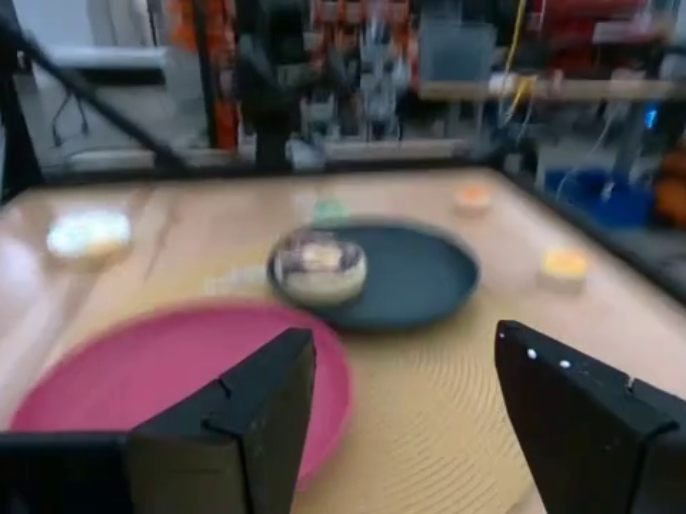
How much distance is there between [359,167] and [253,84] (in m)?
0.272

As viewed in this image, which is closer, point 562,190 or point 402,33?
point 402,33

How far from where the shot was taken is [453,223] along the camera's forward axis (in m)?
0.576

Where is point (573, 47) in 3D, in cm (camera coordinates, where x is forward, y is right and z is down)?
(324.3, 165.8, -150.3)

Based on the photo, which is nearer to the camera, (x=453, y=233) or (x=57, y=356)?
(x=57, y=356)

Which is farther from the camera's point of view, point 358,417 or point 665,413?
point 358,417

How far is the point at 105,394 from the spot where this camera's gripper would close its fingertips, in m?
0.273

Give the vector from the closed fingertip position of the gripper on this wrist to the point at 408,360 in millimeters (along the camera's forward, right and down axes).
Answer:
(237, 34, 58)

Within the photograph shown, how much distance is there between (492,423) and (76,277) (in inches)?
15.97

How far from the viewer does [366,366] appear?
339 mm

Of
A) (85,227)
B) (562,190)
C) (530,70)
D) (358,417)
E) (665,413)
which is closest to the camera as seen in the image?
(665,413)

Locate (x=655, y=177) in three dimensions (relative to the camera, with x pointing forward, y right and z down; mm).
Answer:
(2529, 1766, -449)

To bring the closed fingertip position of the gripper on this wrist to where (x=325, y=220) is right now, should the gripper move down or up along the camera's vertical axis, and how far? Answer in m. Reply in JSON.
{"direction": "up", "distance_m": 0.064}

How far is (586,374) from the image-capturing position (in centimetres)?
7.4

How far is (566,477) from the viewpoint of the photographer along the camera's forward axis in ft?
0.247

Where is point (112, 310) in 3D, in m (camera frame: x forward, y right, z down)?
(0.411, -0.200, 0.047)

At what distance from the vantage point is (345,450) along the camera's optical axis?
0.897 feet

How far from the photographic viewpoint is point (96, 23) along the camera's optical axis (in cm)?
413.0

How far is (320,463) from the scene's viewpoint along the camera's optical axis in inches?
9.44

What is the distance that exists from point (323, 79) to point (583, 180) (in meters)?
2.606

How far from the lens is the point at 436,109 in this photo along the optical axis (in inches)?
96.29

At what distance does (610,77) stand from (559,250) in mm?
2429

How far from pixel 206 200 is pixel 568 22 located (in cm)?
351.3

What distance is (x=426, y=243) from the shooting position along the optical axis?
0.482m

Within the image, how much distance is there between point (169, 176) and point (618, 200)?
2.530m

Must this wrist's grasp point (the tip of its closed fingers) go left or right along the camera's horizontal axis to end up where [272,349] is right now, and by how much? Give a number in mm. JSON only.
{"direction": "left", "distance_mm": 29}

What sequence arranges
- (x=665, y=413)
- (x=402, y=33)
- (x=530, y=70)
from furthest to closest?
(x=530, y=70) > (x=402, y=33) > (x=665, y=413)
